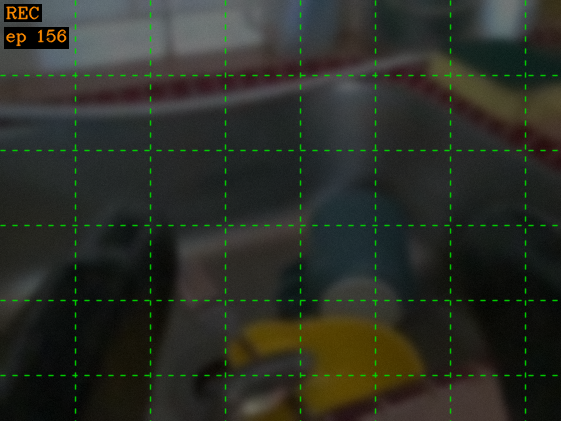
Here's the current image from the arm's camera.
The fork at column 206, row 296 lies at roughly 41.8 cm from the camera.
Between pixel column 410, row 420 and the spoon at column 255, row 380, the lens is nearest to pixel column 410, row 420.
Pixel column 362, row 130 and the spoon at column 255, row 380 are 24.3 cm apart.
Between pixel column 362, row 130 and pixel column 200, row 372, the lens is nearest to pixel column 200, row 372.
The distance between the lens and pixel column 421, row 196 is 49.8 cm.
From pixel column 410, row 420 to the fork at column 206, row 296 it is 23.3 cm.
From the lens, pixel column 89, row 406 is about 6.2 cm away.
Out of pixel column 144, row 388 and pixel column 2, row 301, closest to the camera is pixel column 144, row 388.
